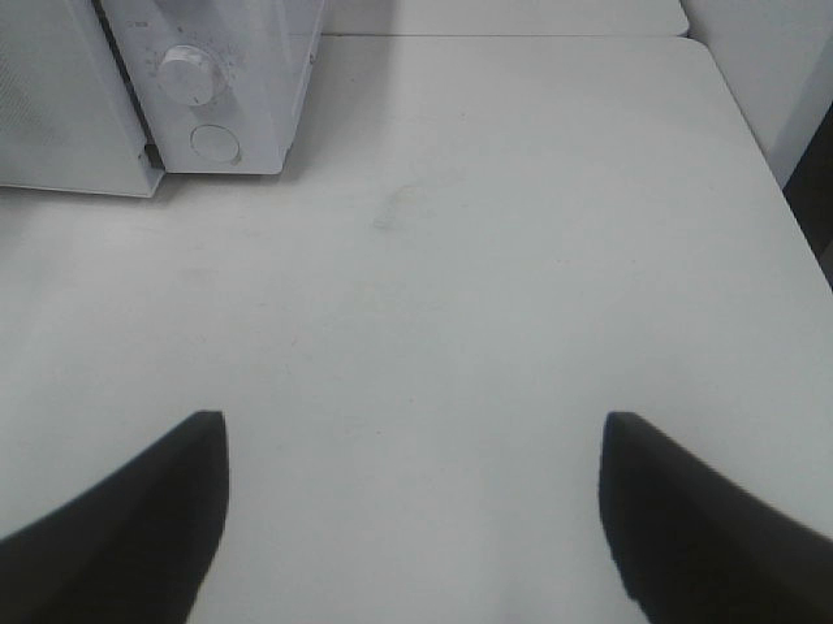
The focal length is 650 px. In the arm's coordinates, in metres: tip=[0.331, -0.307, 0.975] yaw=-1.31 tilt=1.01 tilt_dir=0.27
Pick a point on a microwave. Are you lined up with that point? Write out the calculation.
Microwave: pixel (210, 78)
Going straight down, the gripper lands: below the image
Error right in the image ≈ -0.134 m
Error up in the image ≈ 0.328 m
Image right, in the arm's axes = (cos(yaw), sin(yaw)) = (cos(-1.31), sin(-1.31)) = (0.258, -0.966)
Image up, in the arm's axes = (-sin(yaw), cos(yaw)) = (0.966, 0.258)
Move = error right * image right + error up * image up = -0.134 * (0.258, -0.966) + 0.328 * (0.966, 0.258) = (0.282, 0.214) m
Target = tip + move = (0.331, -0.307) + (0.282, 0.214) = (0.613, -0.093) m
Distance to move = sqrt(0.282^2 + 0.214^2) = 0.354 m
Lined up (within 0.02 m)? 0.354 >= 0.02, so no
